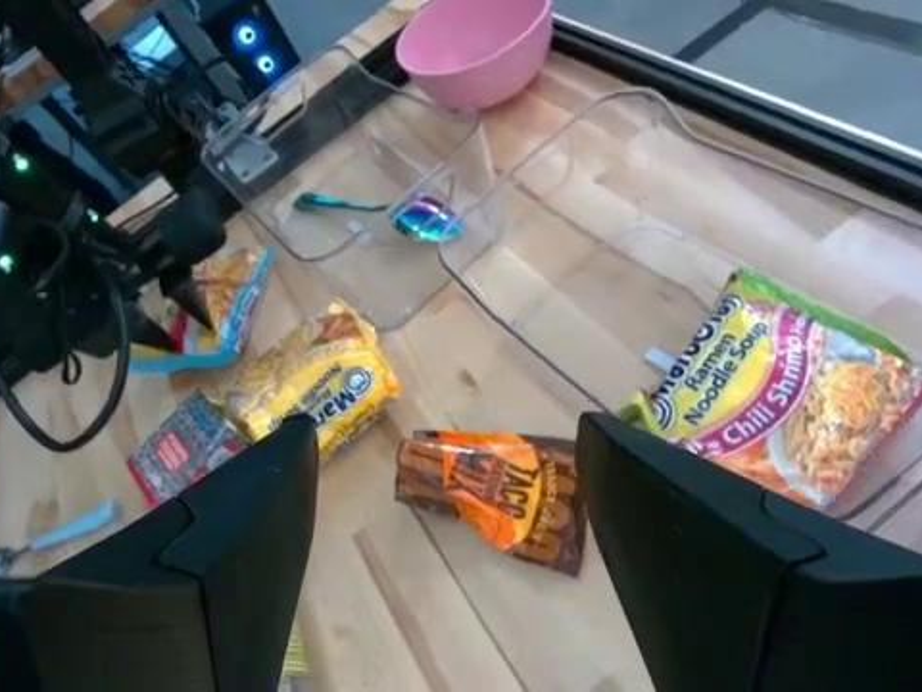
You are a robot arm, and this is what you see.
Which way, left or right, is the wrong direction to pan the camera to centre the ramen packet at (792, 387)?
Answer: left
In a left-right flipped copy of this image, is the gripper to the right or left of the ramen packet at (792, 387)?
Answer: right
